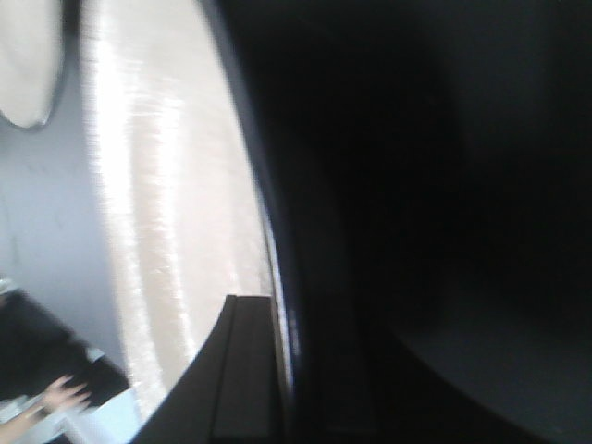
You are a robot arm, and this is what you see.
### Would point (61, 311) be farther from the viewpoint than point (336, 131)?
[a] Yes [b] No
[a]

### what is distance of point (142, 61) to the camera
[a] 148 centimetres [b] 38 centimetres [c] 19 centimetres [d] 75 centimetres
[c]

### What's the z-distance of point (287, 387) from the camera?
[a] 4 centimetres [b] 3 centimetres [c] 12 centimetres [d] 7 centimetres
[d]

### How much distance separates the camera from point (419, 367)?
[a] 4 centimetres [b] 8 centimetres
[b]

